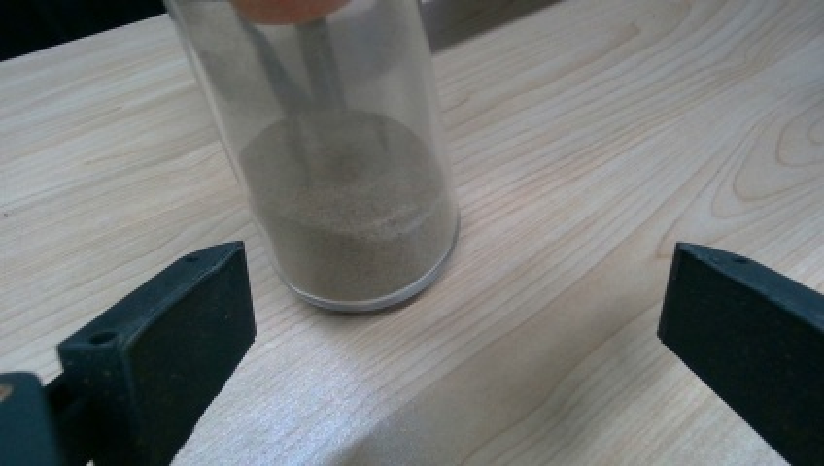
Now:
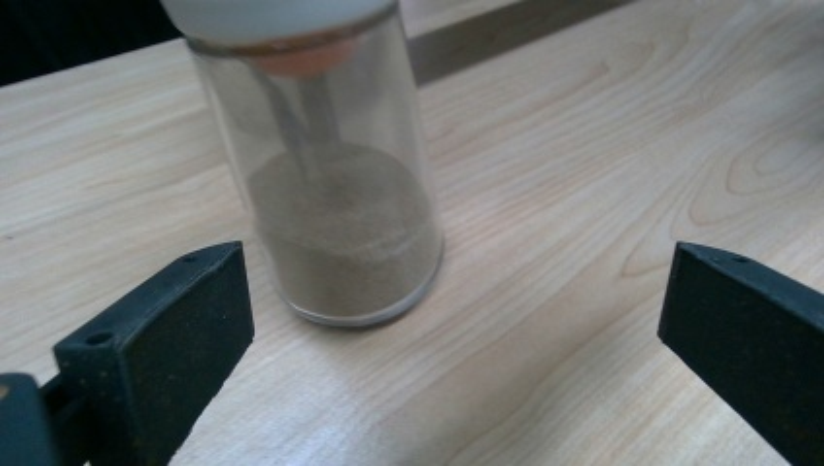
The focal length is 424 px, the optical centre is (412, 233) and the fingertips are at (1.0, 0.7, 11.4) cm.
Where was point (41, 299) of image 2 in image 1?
[36, 280]
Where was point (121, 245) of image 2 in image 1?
[118, 223]
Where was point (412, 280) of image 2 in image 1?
[424, 261]
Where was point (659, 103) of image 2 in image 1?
[697, 67]
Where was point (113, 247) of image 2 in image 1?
[110, 225]
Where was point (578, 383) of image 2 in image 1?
[608, 376]
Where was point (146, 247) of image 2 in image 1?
[144, 225]
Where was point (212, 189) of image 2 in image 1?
[213, 163]
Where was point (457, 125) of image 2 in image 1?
[474, 93]
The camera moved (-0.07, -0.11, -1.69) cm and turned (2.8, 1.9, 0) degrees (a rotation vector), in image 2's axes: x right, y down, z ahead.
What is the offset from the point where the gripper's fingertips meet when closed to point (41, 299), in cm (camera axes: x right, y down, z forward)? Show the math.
Same point in image 1: (36, 280)
Lens distortion: small
Without the rotation = (36, 280) rotated by (-2.8, -1.9, 0) degrees = (7, 303)
Shift in x = 7 − 41 = -34 px
Pixels from centre = 7 − 412 = -405 px
Depth = (focal length × move right − pixels from centre × move ahead) / shift = (424 × (-0.07) − (-405) × (-1.69)) / (-34) = (-29.68 − 684.45) / (-34) = -714.13 / (-34) = 21.0 cm
Right of the camera ≈ -18.6 cm
Down from the camera ≈ 3.3 cm
Offset = (right, down, depth) − fingertips = (-18.6, 3.3, 21.0) − (1.0, 0.7, 11.4) = (-19.6, 2.6, 9.6) cm
If I closed now, would that point be between the fingertips? no
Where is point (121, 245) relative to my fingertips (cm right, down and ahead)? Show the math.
Same point in image 1: (118, 223)
Lens distortion: small
Without the rotation = (118, 223) rotated by (-2.8, -1.9, 0) degrees = (97, 244)
Shift in x = 97 − 121 = -24 px
Pixels from centre = 97 − 412 = -315 px
Depth = (focal length × move right − pixels from centre × move ahead) / shift = (424 × (-0.07) − (-315) × (-1.69)) / (-24) = (-29.68 − 532.35) / (-24) = -562.03 / (-24) = 23.4 cm
Right of the camera = (x − centre x) × depth / focal length = (121 − 412) × 23.4 / 424 = -16.1 cm
Down from the camera = (y − centre y) × depth / focal length = (245 − 233) × 23.4 / 424 = 0.7 cm
Offset = (right, down, depth) − fingertips = (-16.1, 0.7, 23.4) − (1.0, 0.7, 11.4) = (-17.1, 0.0, 12.0) cm
If I closed now, would that point be between the fingertips? no
